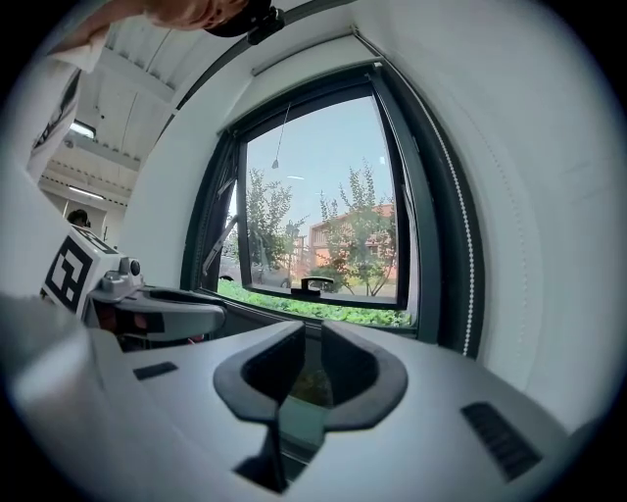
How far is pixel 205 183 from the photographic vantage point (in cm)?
50.5

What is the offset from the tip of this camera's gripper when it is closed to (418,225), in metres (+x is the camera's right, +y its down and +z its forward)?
(0.172, -0.089, 0.095)

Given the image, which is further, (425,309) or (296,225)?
(296,225)

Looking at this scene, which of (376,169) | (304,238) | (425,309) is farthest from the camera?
(304,238)

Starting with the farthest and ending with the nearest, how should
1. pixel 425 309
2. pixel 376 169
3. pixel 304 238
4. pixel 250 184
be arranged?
pixel 250 184
pixel 304 238
pixel 376 169
pixel 425 309

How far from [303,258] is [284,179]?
32.3 cm

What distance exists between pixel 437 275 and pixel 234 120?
834mm

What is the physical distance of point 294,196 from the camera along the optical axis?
0.545 m

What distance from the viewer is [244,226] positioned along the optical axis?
64.8 cm

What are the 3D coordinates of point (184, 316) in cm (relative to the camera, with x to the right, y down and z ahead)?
(-11.3, 6.0, 9.9)

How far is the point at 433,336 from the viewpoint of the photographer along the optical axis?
0.529 ft

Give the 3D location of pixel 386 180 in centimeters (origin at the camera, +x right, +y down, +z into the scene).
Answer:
(22.4, -20.6, 40.6)

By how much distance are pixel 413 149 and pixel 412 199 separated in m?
0.111

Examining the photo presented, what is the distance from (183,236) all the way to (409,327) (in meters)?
0.698

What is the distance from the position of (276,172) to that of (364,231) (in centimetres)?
43.7

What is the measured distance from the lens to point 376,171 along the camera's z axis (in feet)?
1.364

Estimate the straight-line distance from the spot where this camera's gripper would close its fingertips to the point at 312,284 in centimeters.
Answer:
42.4

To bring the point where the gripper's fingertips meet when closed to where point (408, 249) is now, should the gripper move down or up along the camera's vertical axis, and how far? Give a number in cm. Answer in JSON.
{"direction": "up", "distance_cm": 4.8}

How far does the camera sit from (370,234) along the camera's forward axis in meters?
0.434

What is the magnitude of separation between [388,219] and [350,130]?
0.348 m

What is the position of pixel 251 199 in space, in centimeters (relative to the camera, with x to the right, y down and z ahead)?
(-28.8, -22.5, 64.0)

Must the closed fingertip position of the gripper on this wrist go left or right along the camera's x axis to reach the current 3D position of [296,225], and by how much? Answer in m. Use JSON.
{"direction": "left", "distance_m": 0.057}

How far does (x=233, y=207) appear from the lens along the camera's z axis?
0.636 meters

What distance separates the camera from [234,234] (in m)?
0.643

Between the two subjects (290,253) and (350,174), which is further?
(290,253)

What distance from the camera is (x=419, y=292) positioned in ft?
0.621

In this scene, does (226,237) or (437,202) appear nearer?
(437,202)
